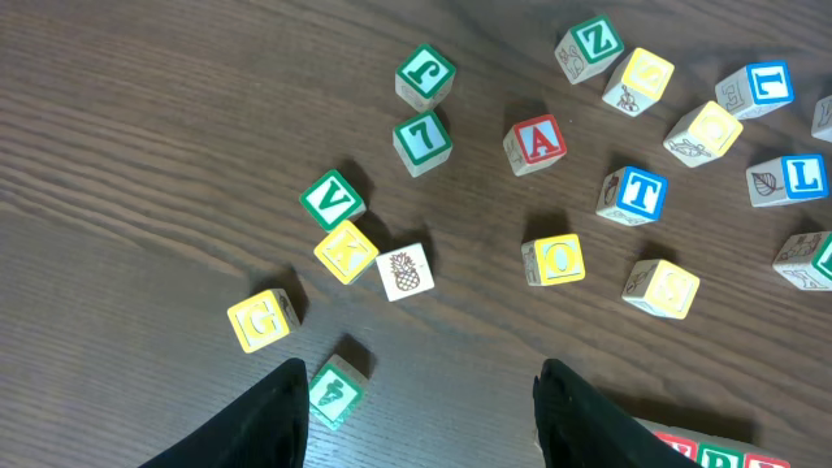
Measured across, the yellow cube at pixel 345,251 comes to 31 millimeters.
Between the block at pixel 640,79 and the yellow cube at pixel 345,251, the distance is 230 millimeters.
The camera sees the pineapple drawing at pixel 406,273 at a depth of 264 millimeters.
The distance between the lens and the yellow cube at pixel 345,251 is 264 millimeters.
